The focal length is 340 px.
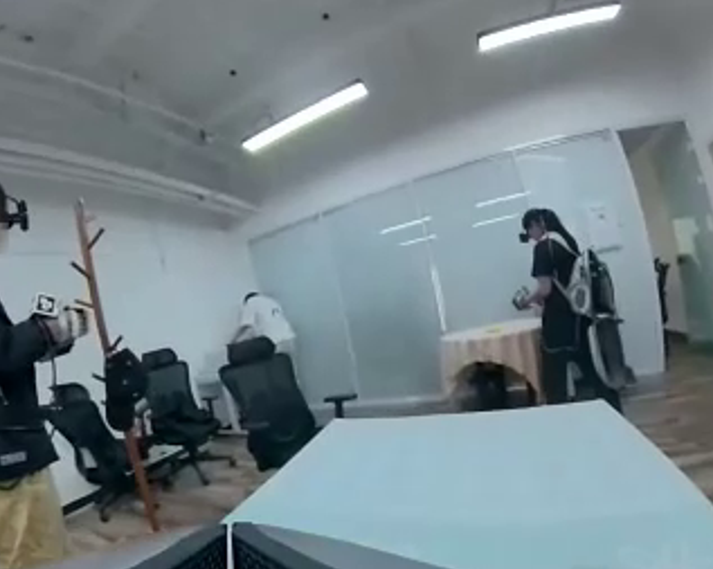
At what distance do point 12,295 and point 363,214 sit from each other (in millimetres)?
3404

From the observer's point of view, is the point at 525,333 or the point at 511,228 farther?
the point at 511,228

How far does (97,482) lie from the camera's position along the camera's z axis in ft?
4.781

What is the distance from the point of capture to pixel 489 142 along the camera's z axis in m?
3.557

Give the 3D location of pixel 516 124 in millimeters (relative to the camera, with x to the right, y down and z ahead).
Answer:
(1667, -1625, 3486)

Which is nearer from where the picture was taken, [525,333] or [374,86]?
[525,333]

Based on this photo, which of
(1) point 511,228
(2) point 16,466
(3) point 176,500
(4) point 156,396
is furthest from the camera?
(1) point 511,228

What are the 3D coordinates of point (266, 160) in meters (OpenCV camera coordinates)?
(-1.048, -1.579, 4.139)

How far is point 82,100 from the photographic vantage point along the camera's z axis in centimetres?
207.6

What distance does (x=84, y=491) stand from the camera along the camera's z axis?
1.617m

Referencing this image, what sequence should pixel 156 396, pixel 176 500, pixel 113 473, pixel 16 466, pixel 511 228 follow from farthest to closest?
pixel 511 228 > pixel 156 396 > pixel 176 500 > pixel 113 473 > pixel 16 466

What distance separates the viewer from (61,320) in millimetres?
664

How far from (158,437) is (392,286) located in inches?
107.11

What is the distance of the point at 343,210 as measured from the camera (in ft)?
12.800

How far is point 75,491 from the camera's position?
5.102 feet

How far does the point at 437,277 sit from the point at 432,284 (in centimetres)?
8.1

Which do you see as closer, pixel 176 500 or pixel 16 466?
pixel 16 466

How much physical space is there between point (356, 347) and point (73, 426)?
2.908 metres

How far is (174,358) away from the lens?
2.554 metres

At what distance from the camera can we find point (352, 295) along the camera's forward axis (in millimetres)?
3834

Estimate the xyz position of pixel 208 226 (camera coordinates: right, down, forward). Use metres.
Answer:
(-1.710, -0.752, 3.786)

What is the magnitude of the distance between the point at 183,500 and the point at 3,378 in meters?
1.832

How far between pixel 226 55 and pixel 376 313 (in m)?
2.951
